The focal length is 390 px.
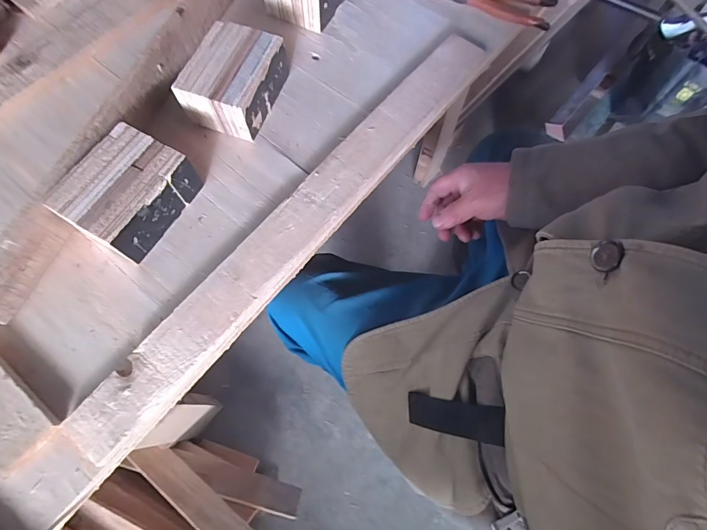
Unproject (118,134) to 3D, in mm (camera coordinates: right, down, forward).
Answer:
(-257, -143, 424)

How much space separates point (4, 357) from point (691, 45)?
1.639 metres

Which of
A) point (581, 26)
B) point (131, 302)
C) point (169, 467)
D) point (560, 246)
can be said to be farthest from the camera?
point (581, 26)

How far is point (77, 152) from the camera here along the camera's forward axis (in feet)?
1.361

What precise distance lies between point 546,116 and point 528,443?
1.454 metres

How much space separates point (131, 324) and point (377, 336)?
0.899ft

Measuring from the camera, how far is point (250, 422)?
972 mm

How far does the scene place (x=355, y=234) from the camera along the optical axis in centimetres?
112.7

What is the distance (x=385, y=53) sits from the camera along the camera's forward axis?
563 mm

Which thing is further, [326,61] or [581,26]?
[581,26]

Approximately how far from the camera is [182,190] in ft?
1.419

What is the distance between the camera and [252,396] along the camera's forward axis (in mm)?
1007

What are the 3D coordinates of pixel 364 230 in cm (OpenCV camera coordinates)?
(3.3, -10.2, 113.8)

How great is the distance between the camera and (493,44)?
1.866 ft

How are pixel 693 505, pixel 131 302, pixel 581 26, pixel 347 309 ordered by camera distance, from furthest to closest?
pixel 581 26
pixel 347 309
pixel 131 302
pixel 693 505

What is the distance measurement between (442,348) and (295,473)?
0.689 m

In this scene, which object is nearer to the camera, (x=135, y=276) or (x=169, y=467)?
(x=135, y=276)

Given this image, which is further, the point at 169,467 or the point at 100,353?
the point at 169,467

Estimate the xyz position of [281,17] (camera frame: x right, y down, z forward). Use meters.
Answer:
(-0.104, -0.358, 0.560)

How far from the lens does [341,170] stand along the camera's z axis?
0.466m

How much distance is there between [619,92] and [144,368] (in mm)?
1379

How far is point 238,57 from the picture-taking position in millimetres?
466

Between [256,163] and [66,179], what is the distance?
198mm
